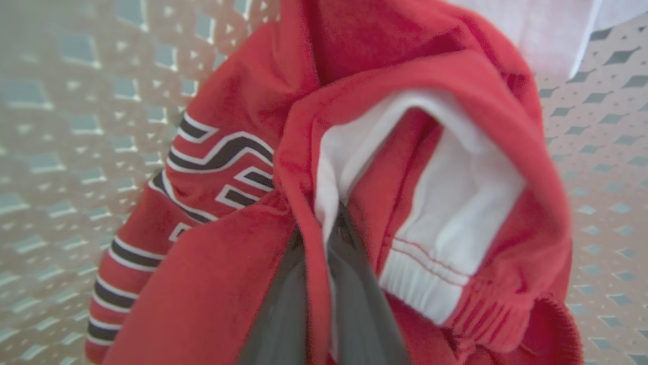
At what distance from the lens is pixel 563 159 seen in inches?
5.34

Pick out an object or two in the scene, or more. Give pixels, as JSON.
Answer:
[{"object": "clothing", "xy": [227, 288]}]

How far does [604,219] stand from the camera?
5.24 inches

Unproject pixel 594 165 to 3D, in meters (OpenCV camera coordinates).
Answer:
(0.135, -0.009, 0.127)

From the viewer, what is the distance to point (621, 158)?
118 mm

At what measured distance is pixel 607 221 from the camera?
13.2 centimetres

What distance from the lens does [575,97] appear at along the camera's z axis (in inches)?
4.58

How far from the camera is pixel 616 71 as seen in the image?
0.102 metres

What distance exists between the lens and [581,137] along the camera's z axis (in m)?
0.124

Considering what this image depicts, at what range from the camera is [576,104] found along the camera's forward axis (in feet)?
0.387
